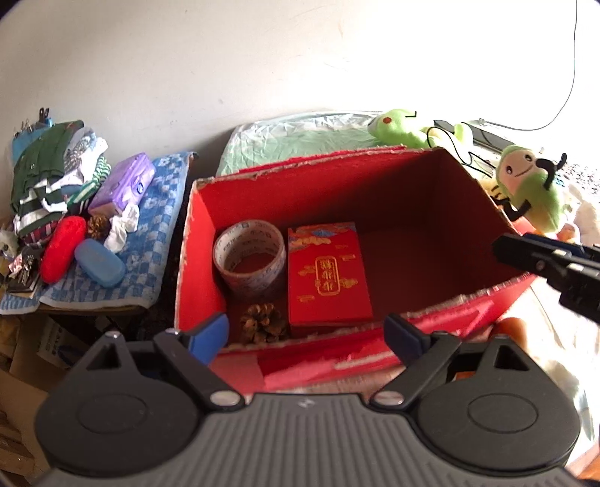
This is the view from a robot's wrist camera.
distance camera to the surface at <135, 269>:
39 cm
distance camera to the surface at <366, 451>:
4 cm
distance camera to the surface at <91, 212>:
44 cm
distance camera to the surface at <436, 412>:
5 cm
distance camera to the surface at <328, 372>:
22 cm
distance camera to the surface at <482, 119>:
59 cm
